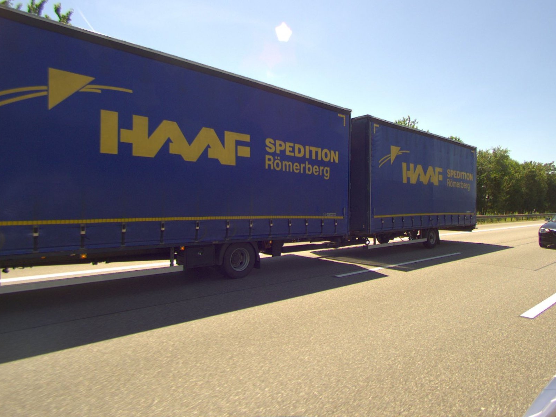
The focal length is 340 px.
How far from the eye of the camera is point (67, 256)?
5567 millimetres

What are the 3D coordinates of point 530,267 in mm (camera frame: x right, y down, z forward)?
(6081, 1361, 8146)

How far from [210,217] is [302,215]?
7.79 ft

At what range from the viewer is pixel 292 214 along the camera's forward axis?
7769 mm

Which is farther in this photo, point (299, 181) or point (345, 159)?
point (345, 159)

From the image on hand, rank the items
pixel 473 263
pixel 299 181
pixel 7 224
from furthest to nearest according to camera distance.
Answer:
1. pixel 473 263
2. pixel 299 181
3. pixel 7 224

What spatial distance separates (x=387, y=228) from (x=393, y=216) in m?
0.48

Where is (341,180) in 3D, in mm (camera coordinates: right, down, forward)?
(1652, -688, 8881)

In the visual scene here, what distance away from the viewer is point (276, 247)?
8808 millimetres

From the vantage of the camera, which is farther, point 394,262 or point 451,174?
point 451,174

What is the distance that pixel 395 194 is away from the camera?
10.5 m

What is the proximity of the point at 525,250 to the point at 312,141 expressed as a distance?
8.81 meters

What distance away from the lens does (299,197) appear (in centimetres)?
791

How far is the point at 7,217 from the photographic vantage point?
4.67m

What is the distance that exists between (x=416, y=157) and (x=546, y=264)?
460cm

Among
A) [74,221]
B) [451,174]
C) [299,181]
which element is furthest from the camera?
[451,174]

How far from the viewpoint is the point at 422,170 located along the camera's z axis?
37.7ft

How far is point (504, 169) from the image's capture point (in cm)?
4412

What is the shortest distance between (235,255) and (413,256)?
18.0 feet

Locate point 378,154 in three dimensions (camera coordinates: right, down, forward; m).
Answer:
(2.89, -1.51, 9.86)

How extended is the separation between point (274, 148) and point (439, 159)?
758cm

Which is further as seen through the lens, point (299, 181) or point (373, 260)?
point (373, 260)

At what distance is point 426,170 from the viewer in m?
11.7
